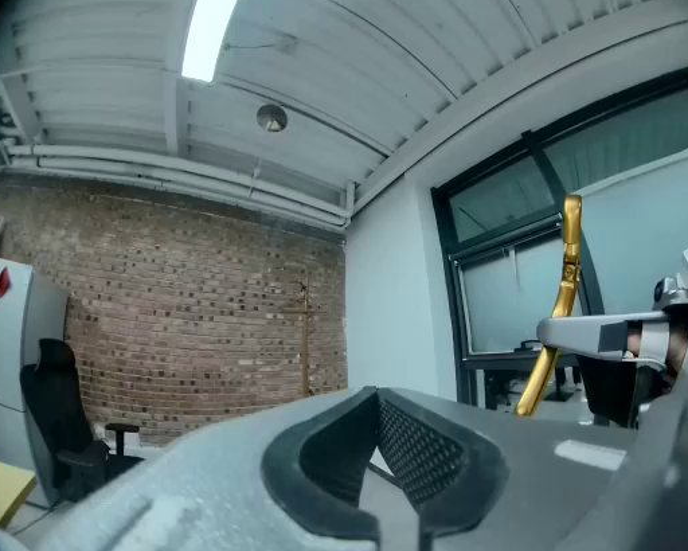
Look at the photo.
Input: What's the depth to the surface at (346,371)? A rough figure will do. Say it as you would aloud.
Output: six feet
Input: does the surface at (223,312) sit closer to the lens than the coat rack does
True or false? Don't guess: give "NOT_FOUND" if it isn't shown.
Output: false
